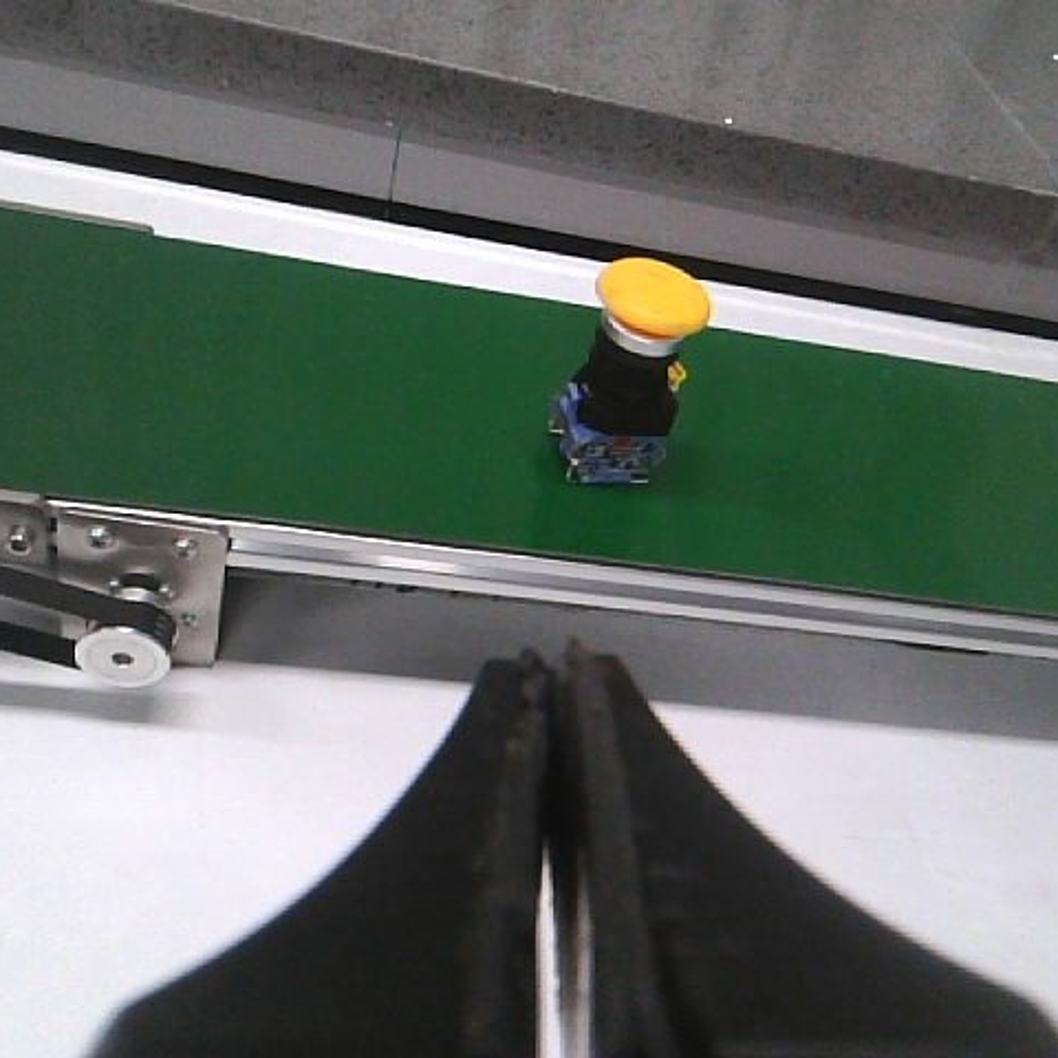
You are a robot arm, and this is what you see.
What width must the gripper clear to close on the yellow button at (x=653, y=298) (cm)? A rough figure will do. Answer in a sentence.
To fit around the yellow button at (x=653, y=298), the fingers should spread 4 centimetres.

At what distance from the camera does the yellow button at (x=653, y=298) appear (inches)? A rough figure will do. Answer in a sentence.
Looking through the camera, the yellow button at (x=653, y=298) is about 13 inches away.

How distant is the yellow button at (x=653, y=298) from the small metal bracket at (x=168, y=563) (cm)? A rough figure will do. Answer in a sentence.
Taking depth into account, the small metal bracket at (x=168, y=563) and the yellow button at (x=653, y=298) are 17 centimetres apart.

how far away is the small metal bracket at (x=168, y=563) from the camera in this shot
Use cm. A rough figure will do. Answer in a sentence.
The estimated depth of the small metal bracket at (x=168, y=563) from the camera is 34 centimetres.

